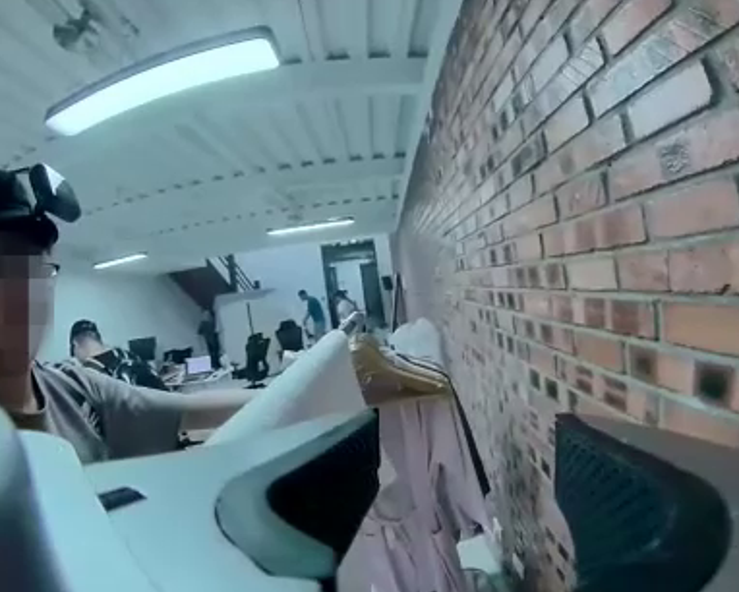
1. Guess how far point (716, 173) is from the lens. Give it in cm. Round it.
about 12cm
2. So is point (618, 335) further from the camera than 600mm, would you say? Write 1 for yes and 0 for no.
0
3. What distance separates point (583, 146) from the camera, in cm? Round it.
about 31cm
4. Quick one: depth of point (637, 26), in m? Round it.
about 0.15m
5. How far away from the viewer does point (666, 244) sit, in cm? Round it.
about 20cm
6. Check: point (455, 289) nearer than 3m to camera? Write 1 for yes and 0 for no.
1
